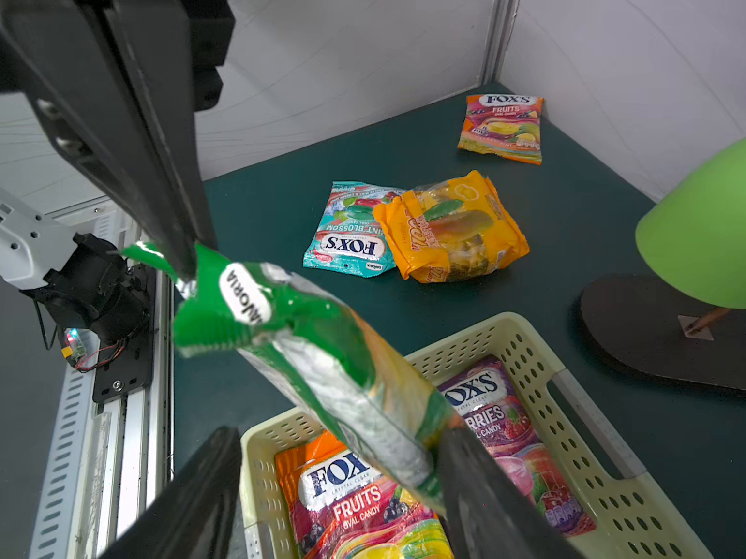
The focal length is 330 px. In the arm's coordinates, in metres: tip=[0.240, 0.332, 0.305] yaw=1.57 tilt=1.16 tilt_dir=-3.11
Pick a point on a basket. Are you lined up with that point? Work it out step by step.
Basket: at (643, 527)
Spot straight below the gripper: (335, 447)
Gap right in the picture: about 0.224 m
Gap up in the picture: about -0.006 m
Picture right, in the arm's axes = (cos(yaw), sin(yaw)) = (cos(1.57), sin(1.57)) = (0.001, 1.000)
Picture up, in the arm's axes = (-sin(yaw), cos(yaw)) = (-1.000, 0.001)
Move = gap right * picture right + gap up * picture up = 0.224 * (0.001, 1.000) + (-0.006) * (-1.000, 0.001) = (0.006, 0.224) m
Goal = tip + move = (0.240, 0.332) + (0.006, 0.224) = (0.246, 0.556) m
Distance to move = sqrt(0.006^2 + 0.224^2) = 0.224 m
Lined up (within 0.02 m)? 0.224 >= 0.02, so no
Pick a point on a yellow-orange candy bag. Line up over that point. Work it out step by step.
Yellow-orange candy bag: at (453, 235)
Spot straight below the gripper: (335, 447)
Gap right in the picture: about 0.140 m
Gap up in the picture: about 0.284 m
Picture right, in the arm's axes = (cos(yaw), sin(yaw)) = (cos(1.57), sin(1.57)) = (0.001, 1.000)
Picture up, in the arm's axes = (-sin(yaw), cos(yaw)) = (-1.000, 0.001)
Move = gap right * picture right + gap up * picture up = 0.140 * (0.001, 1.000) + 0.284 * (-1.000, 0.001) = (-0.284, 0.140) m
Goal = tip + move = (0.240, 0.332) + (-0.284, 0.140) = (-0.044, 0.472) m
Distance to move = sqrt((-0.284)^2 + 0.140^2) = 0.317 m
Lined up before moving (within 0.02 m)? 0.317 >= 0.02, so no
